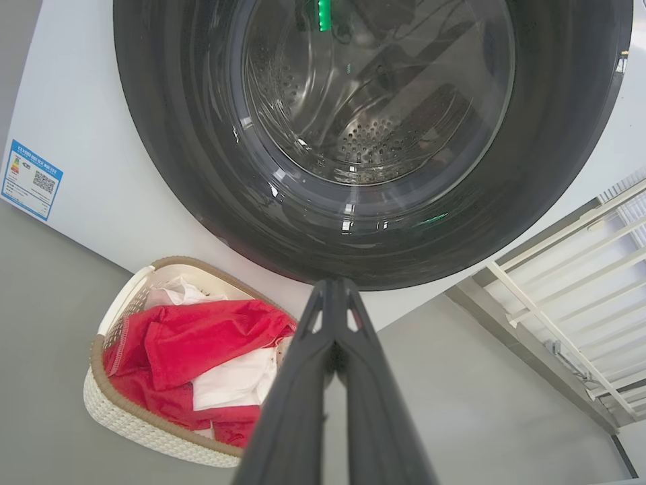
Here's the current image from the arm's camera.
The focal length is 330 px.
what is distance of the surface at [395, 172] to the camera The surface at [395, 172] sits about 44.0cm away.
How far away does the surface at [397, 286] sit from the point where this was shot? Estimated at 44.6cm.
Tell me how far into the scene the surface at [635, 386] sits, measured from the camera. About 167.5cm.
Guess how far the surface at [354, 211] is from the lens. I'd estimate 46.0cm.
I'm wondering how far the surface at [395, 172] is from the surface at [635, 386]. The distance is about 227.5cm.
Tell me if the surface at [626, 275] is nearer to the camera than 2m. yes
